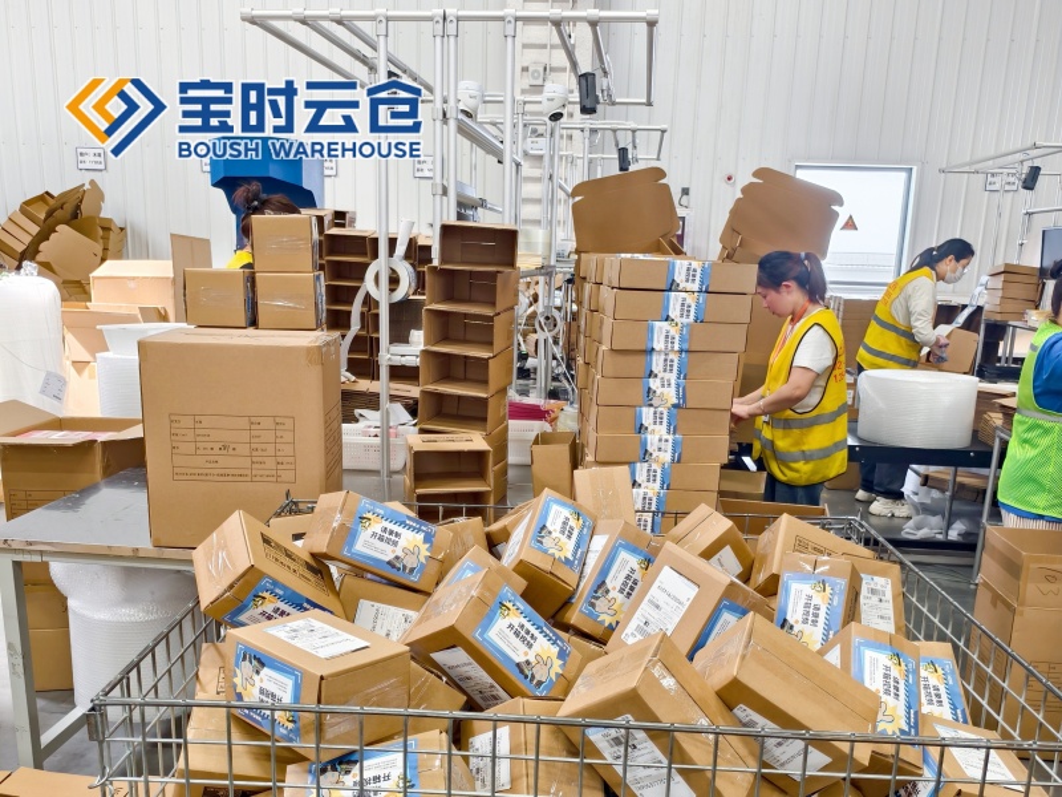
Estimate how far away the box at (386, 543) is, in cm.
129.5
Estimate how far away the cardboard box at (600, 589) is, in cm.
126.8
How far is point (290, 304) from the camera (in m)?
1.909
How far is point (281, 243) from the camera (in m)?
1.921
